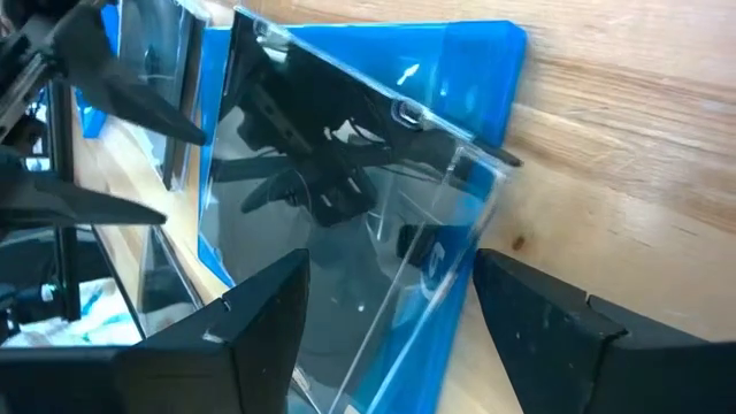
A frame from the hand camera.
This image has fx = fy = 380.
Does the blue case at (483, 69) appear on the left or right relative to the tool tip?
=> Right
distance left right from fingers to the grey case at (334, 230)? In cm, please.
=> Left 2.3 cm
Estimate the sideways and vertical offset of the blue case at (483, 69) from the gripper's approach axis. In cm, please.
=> Right 2.1 cm / up 5.5 cm
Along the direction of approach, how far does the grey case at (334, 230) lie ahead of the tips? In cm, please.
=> 3.2 cm
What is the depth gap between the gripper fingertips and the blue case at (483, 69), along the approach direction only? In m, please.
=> 0.012 m
